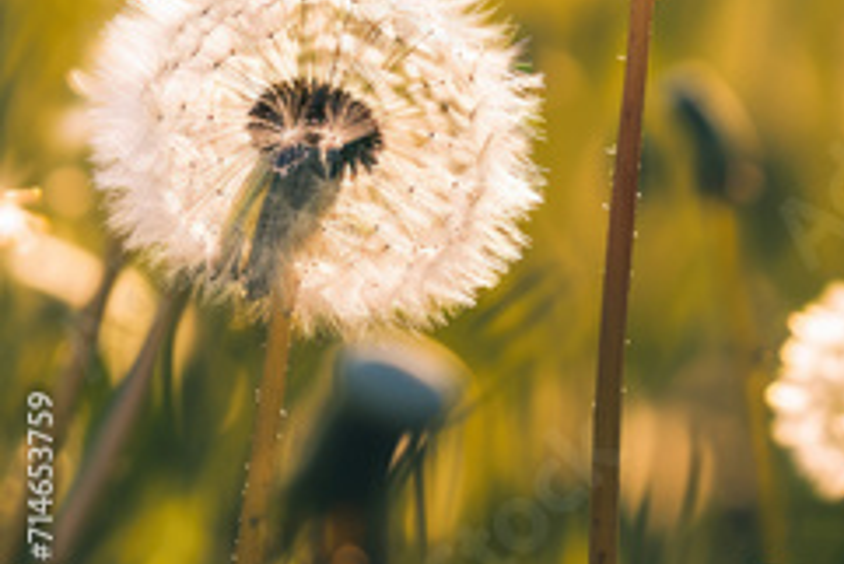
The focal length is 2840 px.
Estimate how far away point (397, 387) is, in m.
0.342
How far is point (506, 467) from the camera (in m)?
0.425
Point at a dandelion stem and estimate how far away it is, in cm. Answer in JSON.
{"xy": [751, 376], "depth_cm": 40.5}
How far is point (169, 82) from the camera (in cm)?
37.0
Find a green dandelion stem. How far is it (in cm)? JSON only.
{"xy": [113, 432], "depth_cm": 39.0}
